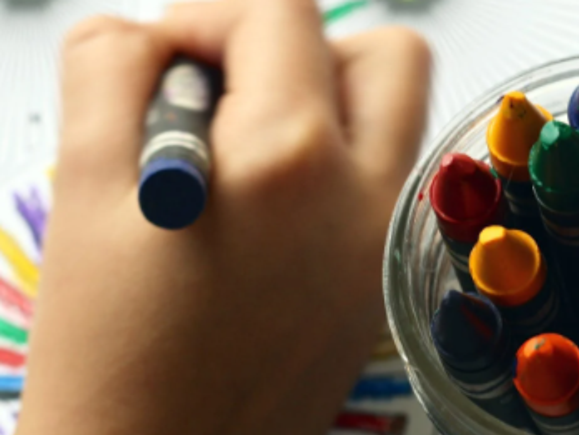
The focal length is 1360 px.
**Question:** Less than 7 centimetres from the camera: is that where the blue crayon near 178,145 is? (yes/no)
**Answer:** No

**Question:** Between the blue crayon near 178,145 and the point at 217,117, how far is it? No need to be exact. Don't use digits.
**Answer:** One centimetre

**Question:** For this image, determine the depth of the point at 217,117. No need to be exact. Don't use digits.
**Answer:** Eighteen centimetres

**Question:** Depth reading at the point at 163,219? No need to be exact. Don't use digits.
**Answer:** Seventeen centimetres

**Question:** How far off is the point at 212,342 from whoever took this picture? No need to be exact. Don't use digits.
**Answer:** Seventeen centimetres

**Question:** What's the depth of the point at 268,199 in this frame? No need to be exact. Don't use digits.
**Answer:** Seventeen centimetres

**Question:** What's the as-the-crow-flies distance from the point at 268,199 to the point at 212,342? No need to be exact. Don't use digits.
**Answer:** Two centimetres

